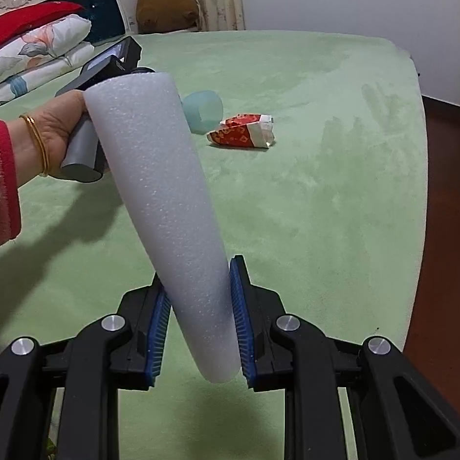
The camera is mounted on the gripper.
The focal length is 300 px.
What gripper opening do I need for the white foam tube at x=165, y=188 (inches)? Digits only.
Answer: 1.0
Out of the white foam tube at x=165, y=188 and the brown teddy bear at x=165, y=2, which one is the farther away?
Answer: brown teddy bear
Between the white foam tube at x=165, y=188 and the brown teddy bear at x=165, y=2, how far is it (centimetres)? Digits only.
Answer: 256.5
